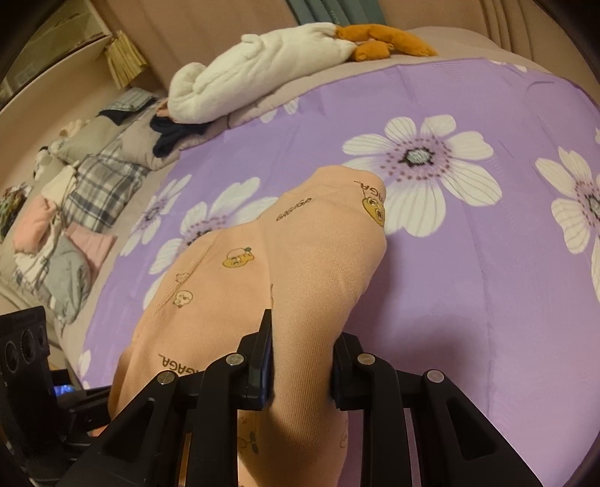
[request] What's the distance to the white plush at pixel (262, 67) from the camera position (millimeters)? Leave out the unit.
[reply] 411
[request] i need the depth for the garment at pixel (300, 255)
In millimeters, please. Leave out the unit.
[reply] 103
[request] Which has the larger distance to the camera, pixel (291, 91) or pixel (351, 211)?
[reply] pixel (291, 91)
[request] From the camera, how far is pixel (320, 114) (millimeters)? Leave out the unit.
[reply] 423
